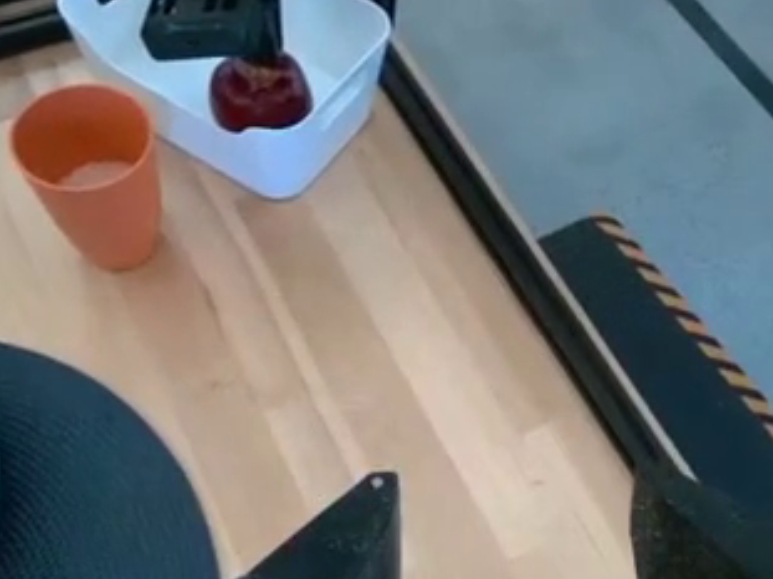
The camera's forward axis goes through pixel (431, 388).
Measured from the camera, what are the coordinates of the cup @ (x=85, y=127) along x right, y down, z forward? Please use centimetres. (-20.8, -15.6, 49.1)
